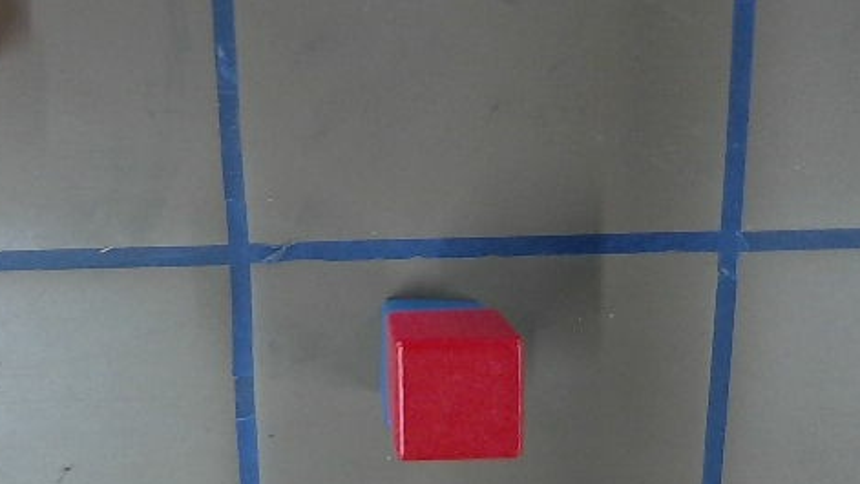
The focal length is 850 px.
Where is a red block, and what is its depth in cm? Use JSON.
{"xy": [455, 360], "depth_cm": 32.7}
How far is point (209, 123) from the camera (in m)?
0.397
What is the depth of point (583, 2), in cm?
38.4
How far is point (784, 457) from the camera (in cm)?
43.0
